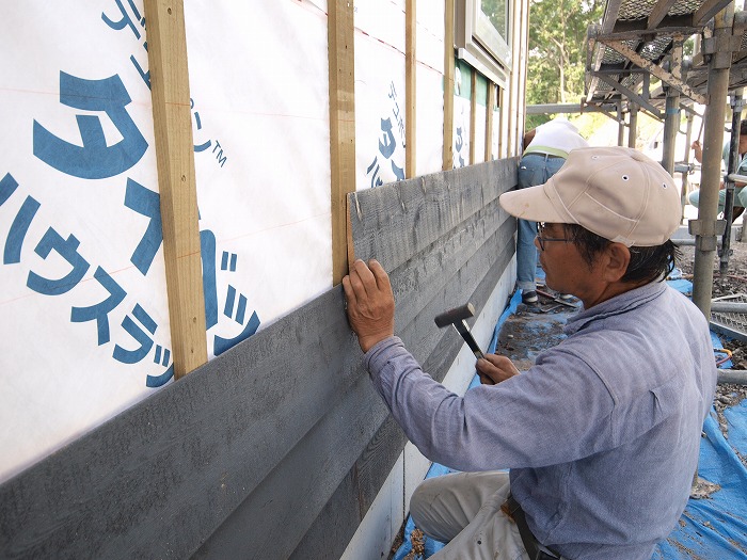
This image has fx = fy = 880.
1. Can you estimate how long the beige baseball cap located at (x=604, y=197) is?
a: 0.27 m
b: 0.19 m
a
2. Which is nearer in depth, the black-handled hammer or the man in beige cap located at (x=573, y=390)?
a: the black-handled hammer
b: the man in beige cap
b
